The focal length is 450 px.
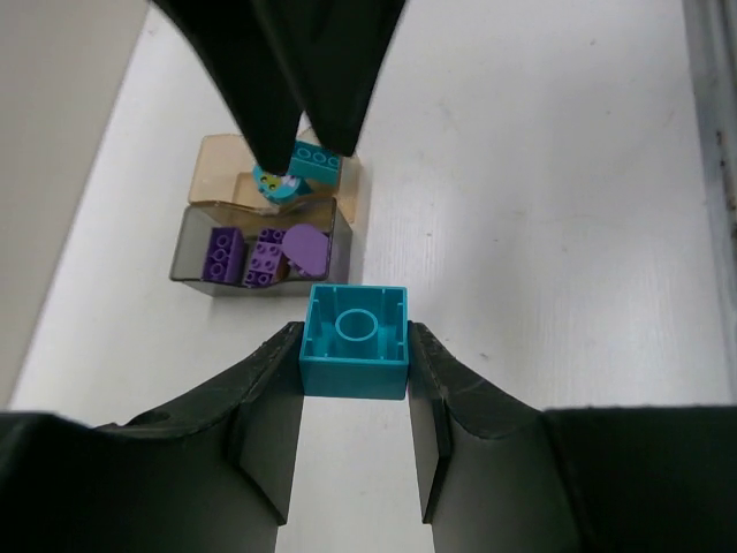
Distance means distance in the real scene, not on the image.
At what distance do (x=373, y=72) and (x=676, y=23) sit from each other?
0.466 meters

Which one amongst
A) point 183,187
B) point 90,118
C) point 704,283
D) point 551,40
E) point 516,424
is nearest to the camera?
point 516,424

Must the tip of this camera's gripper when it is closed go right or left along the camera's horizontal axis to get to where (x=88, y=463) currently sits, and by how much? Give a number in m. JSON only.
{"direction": "left", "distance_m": 0.021}

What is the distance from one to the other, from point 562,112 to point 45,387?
2.045ft

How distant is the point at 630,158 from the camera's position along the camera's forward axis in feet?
1.349

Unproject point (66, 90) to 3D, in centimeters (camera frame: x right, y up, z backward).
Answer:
(-37.9, 23.9, -55.2)

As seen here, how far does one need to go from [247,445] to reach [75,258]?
0.583 meters

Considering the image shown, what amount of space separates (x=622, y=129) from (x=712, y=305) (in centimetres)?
18.0

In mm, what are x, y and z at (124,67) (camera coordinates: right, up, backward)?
(-351, 307, -634)

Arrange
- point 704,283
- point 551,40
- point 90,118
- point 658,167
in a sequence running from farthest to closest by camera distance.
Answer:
point 90,118, point 551,40, point 658,167, point 704,283

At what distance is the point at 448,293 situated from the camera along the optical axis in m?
0.412

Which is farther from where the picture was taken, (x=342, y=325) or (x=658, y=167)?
(x=658, y=167)

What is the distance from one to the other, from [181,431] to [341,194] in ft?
1.208

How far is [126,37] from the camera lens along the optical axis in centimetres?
63.5

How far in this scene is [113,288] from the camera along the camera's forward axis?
51.6 centimetres

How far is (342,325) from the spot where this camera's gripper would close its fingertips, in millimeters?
10

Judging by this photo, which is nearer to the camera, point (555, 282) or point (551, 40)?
point (555, 282)

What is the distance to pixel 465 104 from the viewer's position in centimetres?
47.6

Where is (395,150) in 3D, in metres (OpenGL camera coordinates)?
(0.025, 0.141, -0.479)

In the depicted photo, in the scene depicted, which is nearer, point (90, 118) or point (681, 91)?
point (681, 91)

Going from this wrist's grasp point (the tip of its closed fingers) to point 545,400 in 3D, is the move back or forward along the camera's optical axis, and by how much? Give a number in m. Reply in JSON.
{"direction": "forward", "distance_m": 0.213}

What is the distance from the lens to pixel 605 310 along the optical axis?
373mm

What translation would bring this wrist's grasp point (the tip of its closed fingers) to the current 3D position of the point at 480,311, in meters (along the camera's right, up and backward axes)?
(0.102, -0.009, -0.250)

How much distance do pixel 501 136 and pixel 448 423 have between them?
433 mm

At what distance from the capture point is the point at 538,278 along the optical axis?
396mm

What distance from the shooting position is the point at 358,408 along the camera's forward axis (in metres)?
0.398

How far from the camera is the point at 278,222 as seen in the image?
1.529 feet
